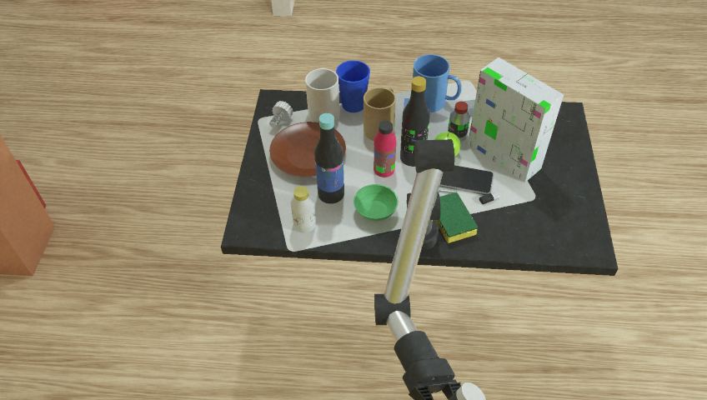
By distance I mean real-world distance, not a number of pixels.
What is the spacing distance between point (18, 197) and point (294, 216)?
131.1 centimetres

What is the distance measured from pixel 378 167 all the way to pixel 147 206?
4.428ft

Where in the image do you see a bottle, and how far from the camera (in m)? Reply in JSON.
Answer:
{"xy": [328, 162], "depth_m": 1.363}

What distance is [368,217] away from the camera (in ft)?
4.585

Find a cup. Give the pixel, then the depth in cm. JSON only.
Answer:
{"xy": [353, 89], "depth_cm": 158.3}

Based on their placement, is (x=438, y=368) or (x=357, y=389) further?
(x=357, y=389)

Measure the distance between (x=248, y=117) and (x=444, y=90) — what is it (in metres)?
1.408

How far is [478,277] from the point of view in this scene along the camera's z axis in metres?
2.312

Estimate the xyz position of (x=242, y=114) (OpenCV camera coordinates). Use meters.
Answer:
(-0.483, -0.371, 2.860)

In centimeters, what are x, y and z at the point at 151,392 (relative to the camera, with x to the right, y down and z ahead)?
(-63.1, 60.0, 205.9)

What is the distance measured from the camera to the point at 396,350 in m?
1.133

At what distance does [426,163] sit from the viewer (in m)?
1.114

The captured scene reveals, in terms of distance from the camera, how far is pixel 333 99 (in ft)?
5.169

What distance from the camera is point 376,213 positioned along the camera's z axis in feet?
4.728

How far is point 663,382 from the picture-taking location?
205.8cm

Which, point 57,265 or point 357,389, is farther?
point 57,265

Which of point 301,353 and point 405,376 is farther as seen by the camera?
point 301,353

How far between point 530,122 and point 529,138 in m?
0.042

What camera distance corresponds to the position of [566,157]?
5.074ft

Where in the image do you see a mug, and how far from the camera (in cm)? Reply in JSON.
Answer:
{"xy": [323, 97], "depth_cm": 155.7}
